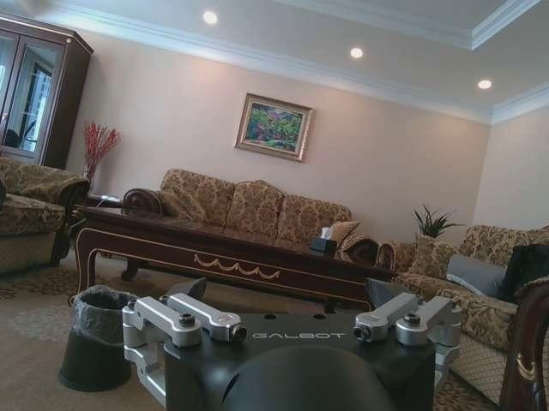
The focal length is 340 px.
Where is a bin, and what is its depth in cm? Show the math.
Location: (95, 338)
Opposite edges: (91, 391), (112, 288)
Size in pixels = √((112 − 91)² + (391 − 288)²) = 105 px
True size ≈ 34.4 cm
Depth = focal length × true size ÷ size in pixels = 340 × 34.4 ÷ 105 = 111.4 cm
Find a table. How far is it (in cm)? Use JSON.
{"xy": [215, 252], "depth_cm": 176.7}
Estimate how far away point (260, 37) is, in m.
3.64
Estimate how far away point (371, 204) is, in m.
3.98
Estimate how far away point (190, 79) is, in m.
3.88
